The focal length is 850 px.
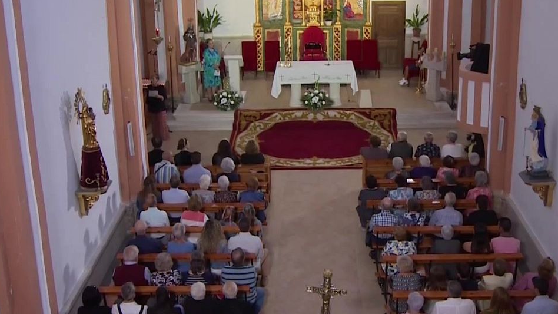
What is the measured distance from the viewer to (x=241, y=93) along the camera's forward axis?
18.7m

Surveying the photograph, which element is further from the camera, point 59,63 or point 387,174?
point 387,174

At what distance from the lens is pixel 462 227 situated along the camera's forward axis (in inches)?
413

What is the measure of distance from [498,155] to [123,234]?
5286 mm

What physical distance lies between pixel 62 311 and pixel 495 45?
6529mm

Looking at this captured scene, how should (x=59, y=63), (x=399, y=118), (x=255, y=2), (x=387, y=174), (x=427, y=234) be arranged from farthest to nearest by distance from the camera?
(x=255, y=2)
(x=399, y=118)
(x=387, y=174)
(x=427, y=234)
(x=59, y=63)

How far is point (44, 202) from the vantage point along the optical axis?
818 centimetres

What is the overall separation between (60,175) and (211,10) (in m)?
12.4

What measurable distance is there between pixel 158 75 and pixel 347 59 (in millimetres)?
5038

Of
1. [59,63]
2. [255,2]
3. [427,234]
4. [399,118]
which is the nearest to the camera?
[59,63]

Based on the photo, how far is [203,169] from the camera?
1250 centimetres

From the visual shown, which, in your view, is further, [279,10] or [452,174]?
[279,10]

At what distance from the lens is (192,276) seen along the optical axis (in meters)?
9.52

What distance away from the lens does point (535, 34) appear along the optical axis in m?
10.2

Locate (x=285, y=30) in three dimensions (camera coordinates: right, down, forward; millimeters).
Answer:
(169, -3108, 20855)

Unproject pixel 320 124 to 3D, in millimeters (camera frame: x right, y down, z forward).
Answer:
(829, -646, 16864)

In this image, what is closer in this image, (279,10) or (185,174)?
(185,174)

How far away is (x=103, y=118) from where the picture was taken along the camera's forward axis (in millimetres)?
10908

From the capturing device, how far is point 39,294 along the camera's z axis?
7.90 metres

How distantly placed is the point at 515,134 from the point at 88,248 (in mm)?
5685

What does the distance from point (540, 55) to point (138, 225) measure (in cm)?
521

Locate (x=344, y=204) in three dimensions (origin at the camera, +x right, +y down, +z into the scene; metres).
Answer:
(1.01, 0.74, 13.14)

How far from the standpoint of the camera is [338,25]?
20736 mm
